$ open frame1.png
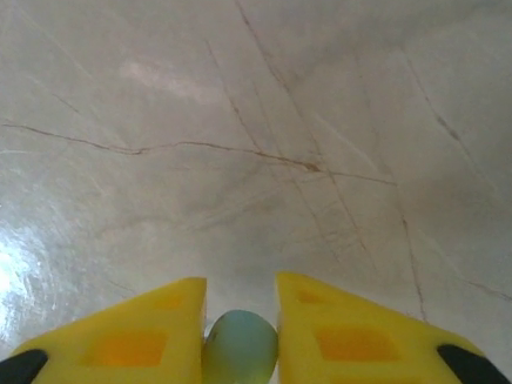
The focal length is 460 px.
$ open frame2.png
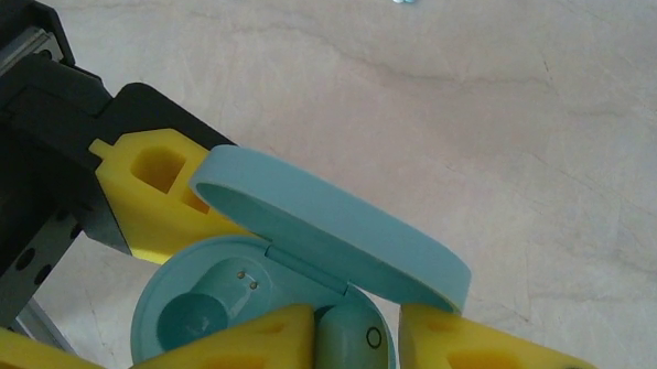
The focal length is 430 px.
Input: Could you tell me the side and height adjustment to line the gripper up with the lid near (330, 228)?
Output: 4 millimetres left / 31 millimetres up
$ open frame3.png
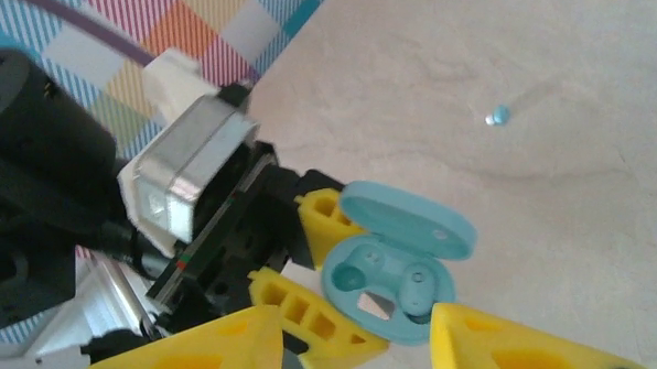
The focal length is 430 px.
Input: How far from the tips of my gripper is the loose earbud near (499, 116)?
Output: 444 millimetres
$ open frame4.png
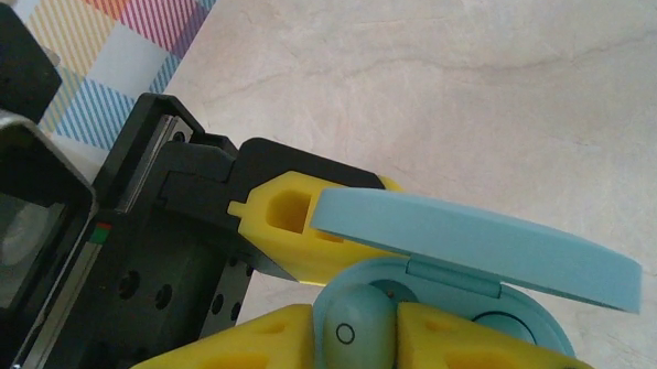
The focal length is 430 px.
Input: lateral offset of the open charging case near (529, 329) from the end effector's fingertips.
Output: 37 millimetres right
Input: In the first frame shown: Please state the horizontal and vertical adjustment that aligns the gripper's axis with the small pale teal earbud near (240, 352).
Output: 0 millimetres right / 2 millimetres down
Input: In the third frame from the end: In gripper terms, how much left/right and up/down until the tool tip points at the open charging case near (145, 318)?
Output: 44 millimetres left / 3 millimetres up
